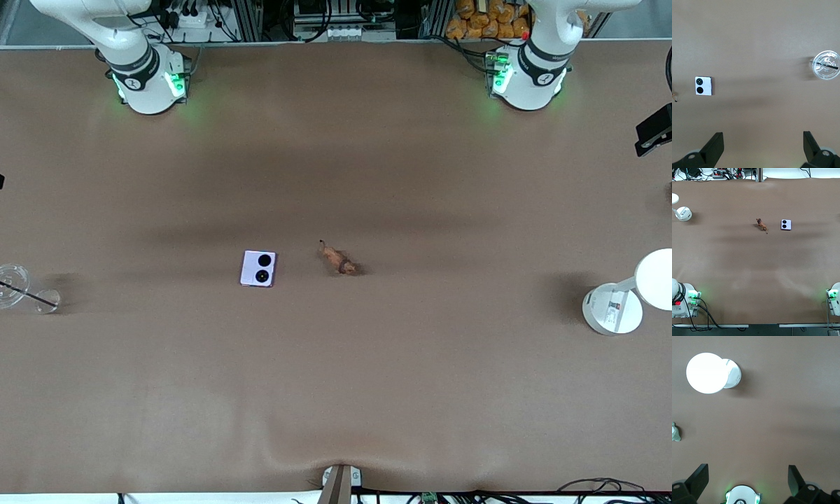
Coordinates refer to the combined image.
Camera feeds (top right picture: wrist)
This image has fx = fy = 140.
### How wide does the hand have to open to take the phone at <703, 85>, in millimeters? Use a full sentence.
Measured across, the phone at <703, 85> comes to 80 millimeters.

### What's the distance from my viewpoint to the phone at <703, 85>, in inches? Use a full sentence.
The distance between the lens and the phone at <703, 85> is 24 inches.

